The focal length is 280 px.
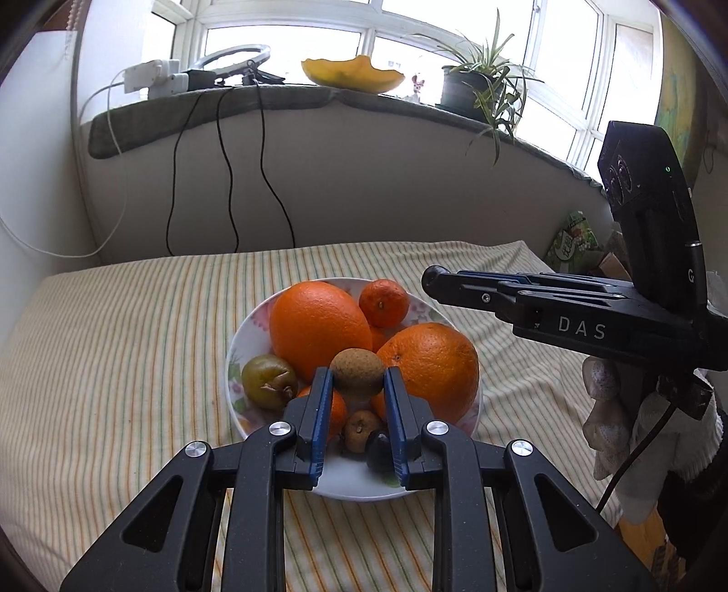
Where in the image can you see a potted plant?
[473,86]

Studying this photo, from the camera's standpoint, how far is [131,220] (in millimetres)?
345

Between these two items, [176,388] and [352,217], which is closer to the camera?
[176,388]

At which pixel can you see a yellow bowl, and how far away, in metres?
(352, 73), 0.336 metres

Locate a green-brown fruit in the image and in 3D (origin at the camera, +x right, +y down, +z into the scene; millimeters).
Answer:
(268, 378), at (-53, 45, 144)

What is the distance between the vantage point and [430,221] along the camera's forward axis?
564 mm

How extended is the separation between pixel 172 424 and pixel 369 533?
5.89 inches

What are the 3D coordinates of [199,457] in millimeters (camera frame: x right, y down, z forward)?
(-46, 45, 59)

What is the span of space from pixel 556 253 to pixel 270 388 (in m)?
0.901

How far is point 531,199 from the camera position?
0.602m

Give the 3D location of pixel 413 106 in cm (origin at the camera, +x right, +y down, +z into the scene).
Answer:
(8.5, -32.5, 39.6)

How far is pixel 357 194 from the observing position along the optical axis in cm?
47.7

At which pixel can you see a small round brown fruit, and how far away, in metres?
(357,373), 0.116 metres

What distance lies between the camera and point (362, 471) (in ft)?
0.451

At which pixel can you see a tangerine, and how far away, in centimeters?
[384,302], 21.1 centimeters

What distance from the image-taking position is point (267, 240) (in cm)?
48.2

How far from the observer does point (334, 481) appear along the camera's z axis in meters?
0.126

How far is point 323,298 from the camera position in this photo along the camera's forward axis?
0.171m

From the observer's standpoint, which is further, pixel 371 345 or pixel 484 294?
pixel 371 345

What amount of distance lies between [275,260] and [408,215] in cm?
32.2

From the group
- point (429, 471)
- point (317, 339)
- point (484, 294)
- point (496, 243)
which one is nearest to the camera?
point (429, 471)

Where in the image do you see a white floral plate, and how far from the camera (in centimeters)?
(236,337), 17.8 centimeters

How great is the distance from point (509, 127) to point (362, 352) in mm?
426
